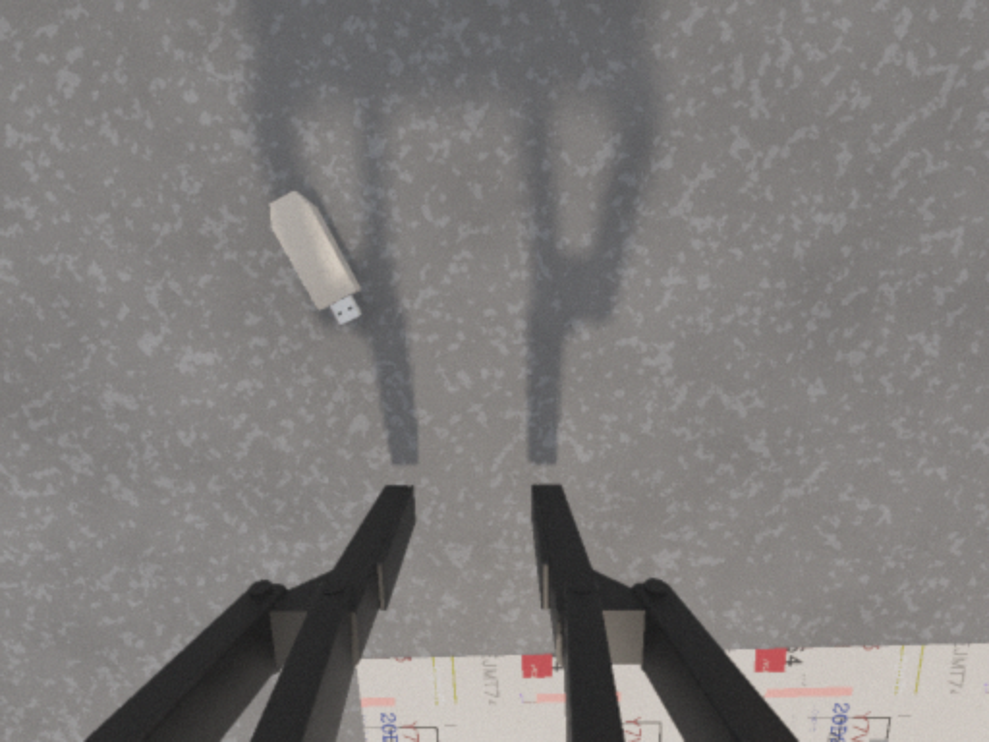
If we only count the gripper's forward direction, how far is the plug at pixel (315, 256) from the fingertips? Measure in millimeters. ~8 millimeters.
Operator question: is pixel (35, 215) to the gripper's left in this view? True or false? True.
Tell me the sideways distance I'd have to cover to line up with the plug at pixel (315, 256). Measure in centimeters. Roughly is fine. 5 centimeters to the left.
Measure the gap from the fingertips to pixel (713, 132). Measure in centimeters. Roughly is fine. ~13 centimeters.
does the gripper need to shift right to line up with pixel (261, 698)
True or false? False.
